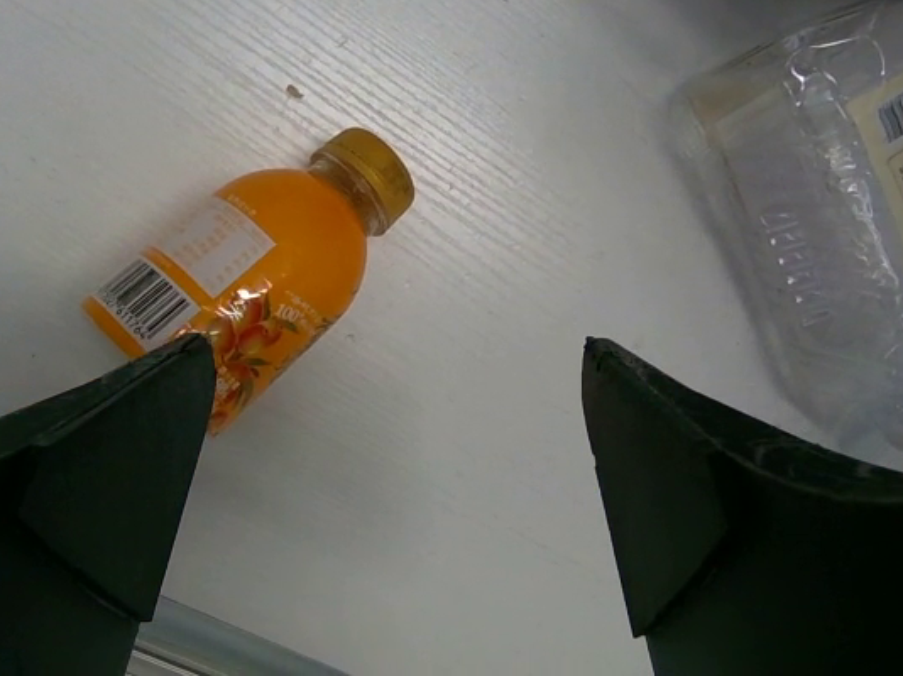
- if the hand moves 2 centimetres straight ahead, does it still fall short of the orange bottle
Yes or no?
= yes
- In the left-right direction, how far is the orange bottle from the fingers? Report lengths in centimeters. Number only. Count right as positive.
= -4.8
